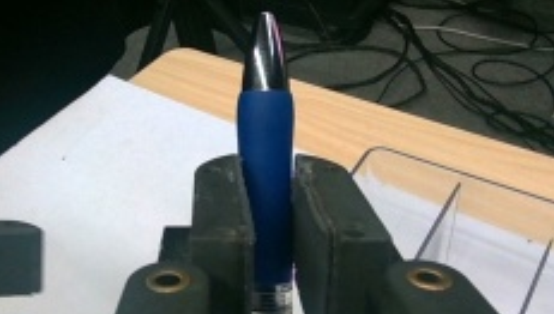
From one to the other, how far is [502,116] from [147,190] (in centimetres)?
118.4

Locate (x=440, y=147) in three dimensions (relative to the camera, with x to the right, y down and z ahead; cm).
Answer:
(12.6, -0.7, 42.5)

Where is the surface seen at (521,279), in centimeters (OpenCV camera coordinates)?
(10.9, 5.5, 24.5)

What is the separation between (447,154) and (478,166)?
0.02 metres

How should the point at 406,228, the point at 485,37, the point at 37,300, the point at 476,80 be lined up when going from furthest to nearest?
1. the point at 485,37
2. the point at 476,80
3. the point at 37,300
4. the point at 406,228

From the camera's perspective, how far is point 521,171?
1.298ft

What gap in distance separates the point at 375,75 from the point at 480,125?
13.22 inches

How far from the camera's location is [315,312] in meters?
0.08

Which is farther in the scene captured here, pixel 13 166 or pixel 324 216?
pixel 13 166

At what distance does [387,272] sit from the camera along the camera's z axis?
71 millimetres

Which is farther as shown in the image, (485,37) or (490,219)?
(485,37)

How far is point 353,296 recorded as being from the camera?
7.5cm

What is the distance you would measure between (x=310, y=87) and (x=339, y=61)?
1.16m

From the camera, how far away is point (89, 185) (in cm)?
40.8

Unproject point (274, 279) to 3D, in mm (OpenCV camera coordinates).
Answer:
(-1, 21, 90)

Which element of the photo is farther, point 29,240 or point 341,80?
point 341,80

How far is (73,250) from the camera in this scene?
36.1cm

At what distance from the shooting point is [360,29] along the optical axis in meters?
1.67

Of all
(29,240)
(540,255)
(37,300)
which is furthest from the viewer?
(37,300)

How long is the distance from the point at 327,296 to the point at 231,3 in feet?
5.47

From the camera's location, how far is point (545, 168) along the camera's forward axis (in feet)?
1.30

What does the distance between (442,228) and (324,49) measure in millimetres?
1494

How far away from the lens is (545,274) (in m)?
0.24
